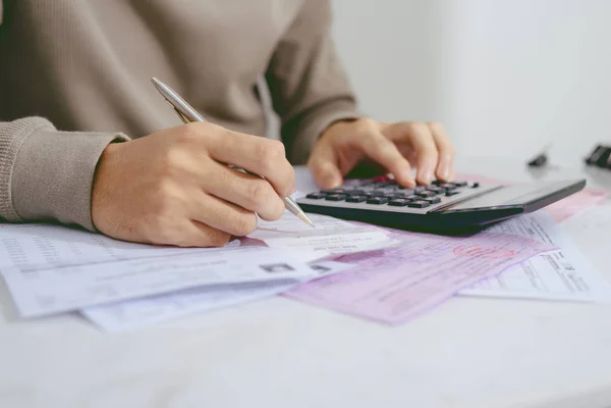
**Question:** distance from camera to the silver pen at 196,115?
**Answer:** In this image, the depth of the silver pen at 196,115 is roughly 20.9 in.

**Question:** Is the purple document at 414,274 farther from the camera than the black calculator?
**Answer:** no

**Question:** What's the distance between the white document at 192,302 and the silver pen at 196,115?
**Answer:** Measured in 3D, the distance from the white document at 192,302 to the silver pen at 196,115 is 6.2 in.

